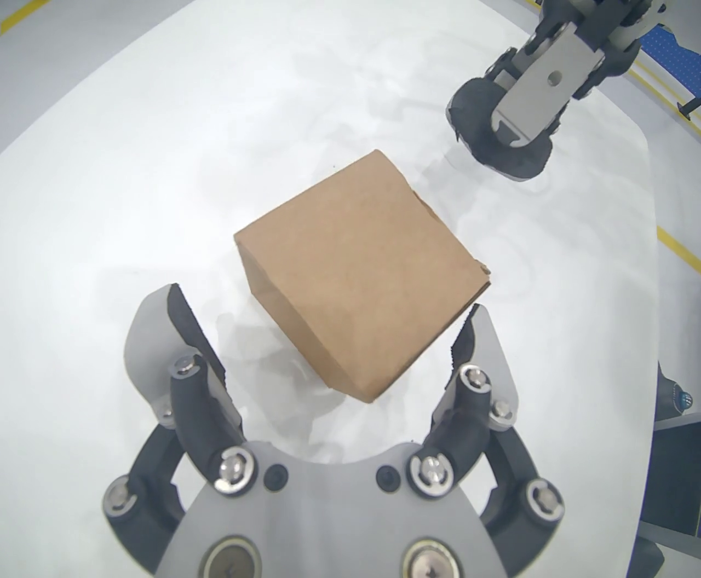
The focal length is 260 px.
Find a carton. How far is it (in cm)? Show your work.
Pixel: (361, 279)
Endpoints: (291, 198), (426, 348)
Apparent span = √((426 - 291)² + (348 - 198)²) = 202 px
True span ≈ 8.0 cm
Distance from the camera = focal length · true span / apparent span = 260 · 8.0 / 202 = 10.3 cm
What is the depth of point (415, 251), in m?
0.112
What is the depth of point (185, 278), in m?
0.164
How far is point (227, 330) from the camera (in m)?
0.162
